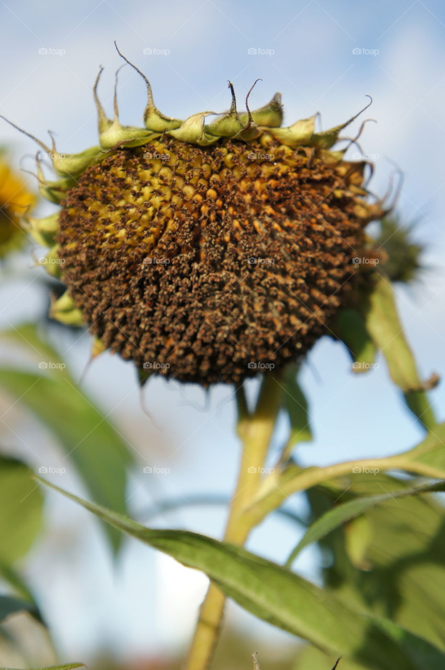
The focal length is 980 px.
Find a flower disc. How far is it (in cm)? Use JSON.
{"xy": [209, 255], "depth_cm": 36.1}
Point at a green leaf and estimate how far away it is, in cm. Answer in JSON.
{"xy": [395, 349], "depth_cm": 41.3}
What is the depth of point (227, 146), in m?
0.365
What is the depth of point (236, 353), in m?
0.374
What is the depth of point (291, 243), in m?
0.368
